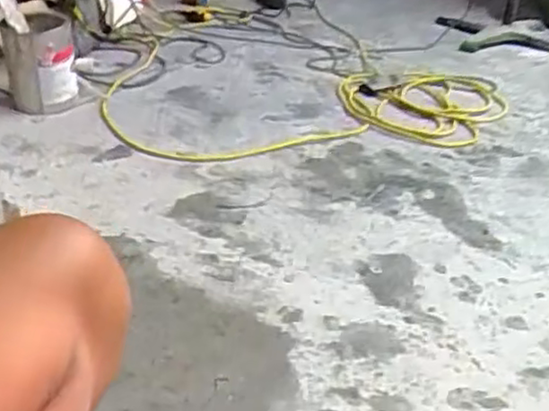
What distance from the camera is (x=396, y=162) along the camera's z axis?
1527 mm

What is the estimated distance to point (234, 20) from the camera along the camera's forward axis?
7.992ft

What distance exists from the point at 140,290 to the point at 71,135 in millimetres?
642

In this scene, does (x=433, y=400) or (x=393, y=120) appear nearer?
(x=433, y=400)

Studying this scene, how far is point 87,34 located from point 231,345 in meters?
1.387

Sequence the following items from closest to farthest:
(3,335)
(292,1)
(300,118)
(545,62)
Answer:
(3,335) < (300,118) < (545,62) < (292,1)

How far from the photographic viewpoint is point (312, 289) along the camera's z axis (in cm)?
112.0

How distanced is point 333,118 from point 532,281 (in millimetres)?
757

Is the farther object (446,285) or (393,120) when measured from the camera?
(393,120)

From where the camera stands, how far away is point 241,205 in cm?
133.3

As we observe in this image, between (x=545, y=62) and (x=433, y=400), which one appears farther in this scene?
(x=545, y=62)

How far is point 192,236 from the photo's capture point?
123.3 centimetres

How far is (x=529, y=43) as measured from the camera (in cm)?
240.7

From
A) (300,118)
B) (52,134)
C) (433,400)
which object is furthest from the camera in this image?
(300,118)

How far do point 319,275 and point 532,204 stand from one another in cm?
53.3

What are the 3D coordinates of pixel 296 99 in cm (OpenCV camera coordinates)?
(5.9, -28.4, 187.3)

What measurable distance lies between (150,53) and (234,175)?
0.770 metres

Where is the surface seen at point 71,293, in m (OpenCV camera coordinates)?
(-0.125, 0.054, 0.422)

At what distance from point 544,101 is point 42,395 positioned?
183.7 centimetres

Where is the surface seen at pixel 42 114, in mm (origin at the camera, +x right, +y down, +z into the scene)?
(-551, -217, 1631)

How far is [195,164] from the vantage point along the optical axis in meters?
1.471

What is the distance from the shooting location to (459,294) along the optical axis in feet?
3.684

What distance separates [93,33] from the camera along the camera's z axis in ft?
6.833
